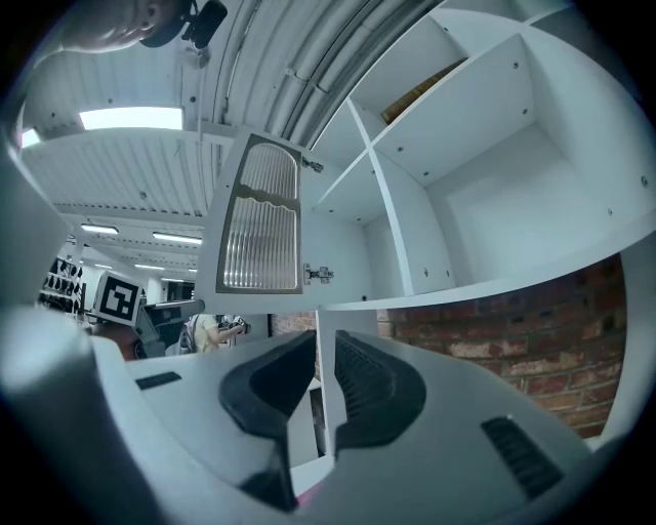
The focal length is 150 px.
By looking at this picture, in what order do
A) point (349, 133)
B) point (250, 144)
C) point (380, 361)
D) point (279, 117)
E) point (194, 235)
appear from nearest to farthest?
point (380, 361), point (250, 144), point (349, 133), point (279, 117), point (194, 235)

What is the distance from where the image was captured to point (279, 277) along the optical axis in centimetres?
39.3

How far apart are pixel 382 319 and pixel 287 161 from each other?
72.0 centimetres

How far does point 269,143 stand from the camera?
50.3 centimetres

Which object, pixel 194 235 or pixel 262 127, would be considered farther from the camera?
pixel 194 235

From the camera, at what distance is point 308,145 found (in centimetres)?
114.3

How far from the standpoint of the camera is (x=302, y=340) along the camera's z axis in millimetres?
93

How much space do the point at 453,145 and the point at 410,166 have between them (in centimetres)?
12.0

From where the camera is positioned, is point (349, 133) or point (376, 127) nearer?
point (376, 127)

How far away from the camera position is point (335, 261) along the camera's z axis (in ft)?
1.624

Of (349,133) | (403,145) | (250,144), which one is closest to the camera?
(403,145)

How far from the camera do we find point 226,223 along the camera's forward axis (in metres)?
0.360

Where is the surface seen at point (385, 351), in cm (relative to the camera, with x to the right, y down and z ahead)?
(3.2, 5.2, 7.5)

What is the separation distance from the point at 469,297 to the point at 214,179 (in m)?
2.572

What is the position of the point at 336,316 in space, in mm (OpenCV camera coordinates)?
(28, 173, 444)

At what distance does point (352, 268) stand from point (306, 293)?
0.188m

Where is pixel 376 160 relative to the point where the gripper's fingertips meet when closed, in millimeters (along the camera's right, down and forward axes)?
(105, -248, 167)

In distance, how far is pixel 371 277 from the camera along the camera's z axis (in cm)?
56.1

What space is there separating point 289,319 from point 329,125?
1.587 metres

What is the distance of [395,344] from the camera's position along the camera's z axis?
82 mm

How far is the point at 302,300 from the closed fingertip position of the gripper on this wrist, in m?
0.310

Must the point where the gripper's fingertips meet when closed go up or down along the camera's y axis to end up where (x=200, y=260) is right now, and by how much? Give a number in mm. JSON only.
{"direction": "up", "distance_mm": 46}

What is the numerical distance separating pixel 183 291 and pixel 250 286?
6.184m

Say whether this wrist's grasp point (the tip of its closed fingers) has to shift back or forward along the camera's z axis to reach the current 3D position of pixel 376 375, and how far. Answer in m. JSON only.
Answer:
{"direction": "back", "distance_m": 0.042}

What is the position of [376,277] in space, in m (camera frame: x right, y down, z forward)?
(0.180, 0.071, 0.550)

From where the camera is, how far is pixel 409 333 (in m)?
0.478

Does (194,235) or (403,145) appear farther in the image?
(194,235)
